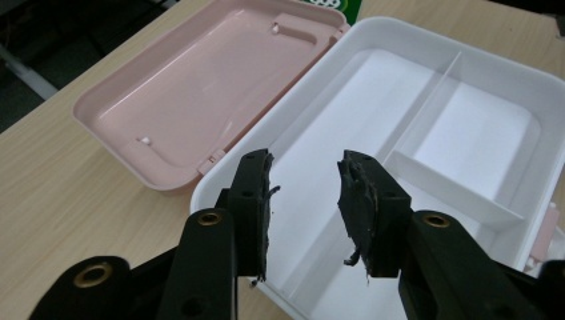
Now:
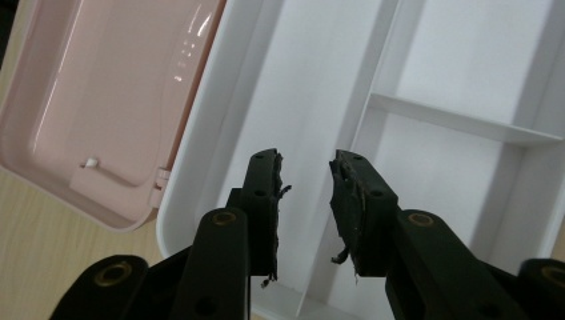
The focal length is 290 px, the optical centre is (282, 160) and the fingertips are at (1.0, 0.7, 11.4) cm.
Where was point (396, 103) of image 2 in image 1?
[410, 165]
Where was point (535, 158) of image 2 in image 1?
[502, 239]
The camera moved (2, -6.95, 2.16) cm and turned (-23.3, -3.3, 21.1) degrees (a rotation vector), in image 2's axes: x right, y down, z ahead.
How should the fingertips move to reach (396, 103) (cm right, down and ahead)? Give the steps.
Match in image 1: (410, 165)
Lens distortion: small
With the camera's turn undone = (410, 165) rotated by (23.3, 3.3, -21.1) degrees = (415, -18)
Disparity in y = -18 - 103 = -121 px
Pixels from centre = -18 - 160 = -178 px
Depth = (focal length · move down - pixels from centre · move ahead) / disparity = (290 · (-6.95) - (-178) · 2.16) / (-121) = (-2015.5 - (-384.48)) / (-121) = -1631.02 / (-121) = 13.5 cm
Right of the camera = (x - centre x) · depth / focal length = (396 - 282) · 13.5 / 290 = 5.3 cm
Down from the camera = (y - centre y) · depth / focal length = (103 - 160) · 13.5 / 290 = -2.7 cm
Offset = (right, down, depth) - fingertips = (5.3, -2.7, 13.5) - (1.0, 0.7, 11.4) = (4.3, -3.4, 2.1) cm
Is that point where the fingertips would close? no
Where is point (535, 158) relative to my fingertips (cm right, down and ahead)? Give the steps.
Match in image 1: (502, 239)
Lens distortion: small
With the camera's turn undone = (502, 239) rotated by (23.3, 3.3, -21.1) degrees = (529, 28)
Disparity in y = 28 - 158 = -130 px
Pixels from centre = 28 - 160 = -132 px
Depth = (focal length · move down - pixels from centre · move ahead) / disparity = (290 · (-6.95) - (-132) · 2.16) / (-130) = (-2015.5 - (-285.12)) / (-130) = -1730.38 / (-130) = 13.3 cm
Right of the camera = (x - centre x) · depth / focal length = (535 - 282) · 13.3 / 290 = 11.6 cm
Down from the camera = (y - centre y) · depth / focal length = (158 - 160) · 13.3 / 290 = -0.1 cm
Offset = (right, down, depth) - fingertips = (11.6, -0.1, 13.3) - (1.0, 0.7, 11.4) = (10.6, -0.8, 1.9) cm
Is that point where the fingertips would close? no
